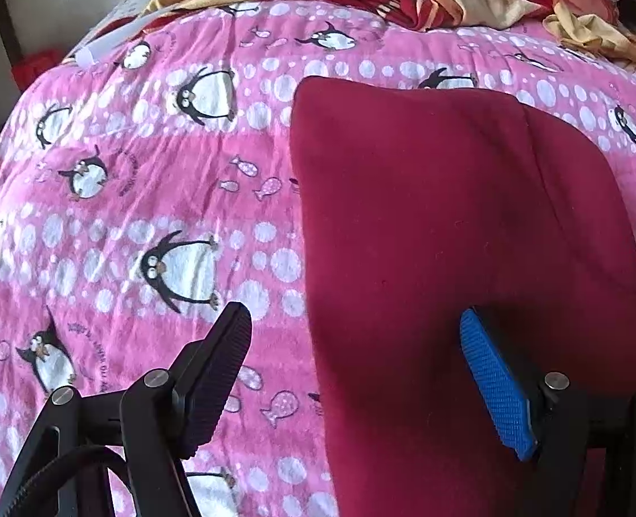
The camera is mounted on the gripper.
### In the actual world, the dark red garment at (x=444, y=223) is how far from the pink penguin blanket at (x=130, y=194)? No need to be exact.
Between the dark red garment at (x=444, y=223) and the pink penguin blanket at (x=130, y=194), the distance is 20 cm.

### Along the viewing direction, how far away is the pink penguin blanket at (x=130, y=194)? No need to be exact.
Seen from the camera, the pink penguin blanket at (x=130, y=194) lies at a depth of 22 cm.

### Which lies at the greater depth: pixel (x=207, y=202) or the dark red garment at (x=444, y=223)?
Between pixel (x=207, y=202) and the dark red garment at (x=444, y=223), the one lying at greater depth is pixel (x=207, y=202).

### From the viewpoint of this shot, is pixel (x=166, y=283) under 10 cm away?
no

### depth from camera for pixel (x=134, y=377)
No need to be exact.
The camera is separated from pixel (x=134, y=377) by 17 cm.

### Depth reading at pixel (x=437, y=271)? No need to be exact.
Pixel (x=437, y=271) is at a depth of 12 cm.

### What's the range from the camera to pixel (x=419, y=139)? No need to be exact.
From the viewpoint of this photo, pixel (x=419, y=139) is 15 cm away.

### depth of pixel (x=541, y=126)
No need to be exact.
The camera depth at pixel (x=541, y=126) is 16 cm.

